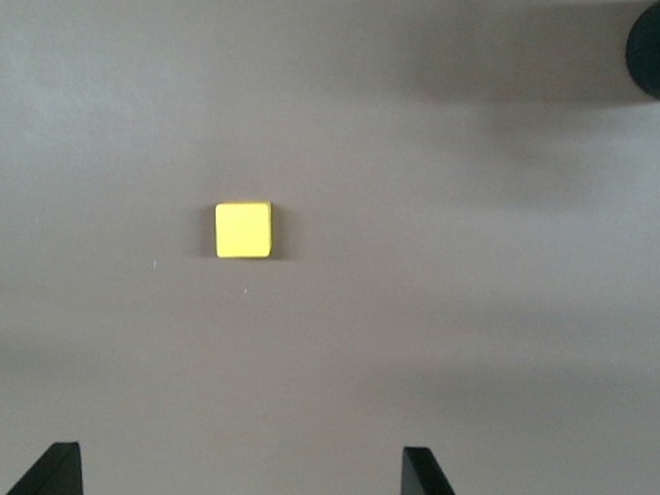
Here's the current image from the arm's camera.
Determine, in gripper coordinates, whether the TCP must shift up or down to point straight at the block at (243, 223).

up

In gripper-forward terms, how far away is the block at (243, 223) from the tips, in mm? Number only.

354

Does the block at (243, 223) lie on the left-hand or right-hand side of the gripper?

left

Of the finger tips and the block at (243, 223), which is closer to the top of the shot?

the block at (243, 223)

